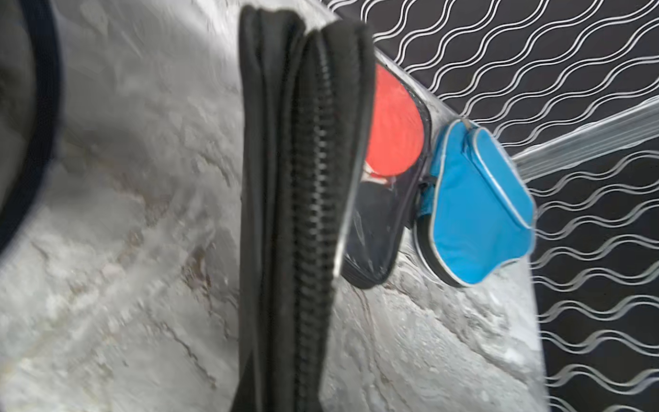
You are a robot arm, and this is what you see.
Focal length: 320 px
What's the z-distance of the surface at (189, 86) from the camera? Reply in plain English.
28.0cm or so.
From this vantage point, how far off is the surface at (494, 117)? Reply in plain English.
Somewhere near 60.8cm.
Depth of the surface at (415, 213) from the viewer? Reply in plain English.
It's about 41.1cm away.
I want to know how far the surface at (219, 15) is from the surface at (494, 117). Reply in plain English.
Straight line: 50.0cm.
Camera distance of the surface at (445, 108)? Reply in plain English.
Somewhere near 59.0cm.
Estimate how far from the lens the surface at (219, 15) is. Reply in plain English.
Roughly 32.5cm.
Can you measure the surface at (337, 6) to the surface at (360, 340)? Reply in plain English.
43.2cm
